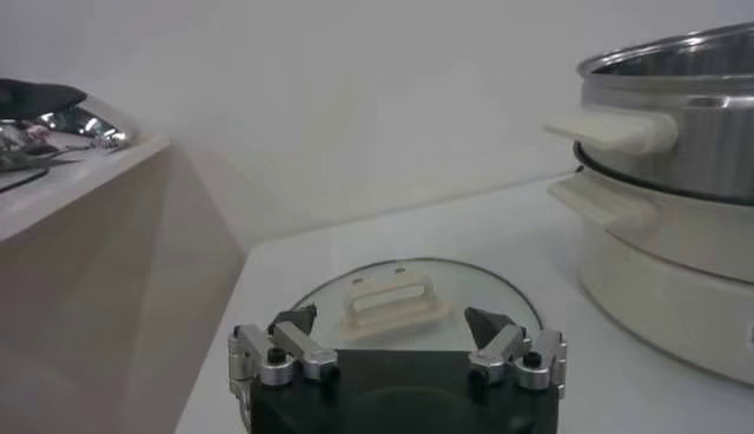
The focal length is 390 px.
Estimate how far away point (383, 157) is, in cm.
62.7
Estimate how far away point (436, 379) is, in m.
0.143
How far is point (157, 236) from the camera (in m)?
0.640
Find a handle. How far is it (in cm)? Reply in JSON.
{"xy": [629, 131], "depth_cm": 24.0}
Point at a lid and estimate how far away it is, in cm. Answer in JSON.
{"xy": [394, 304], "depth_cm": 37.8}
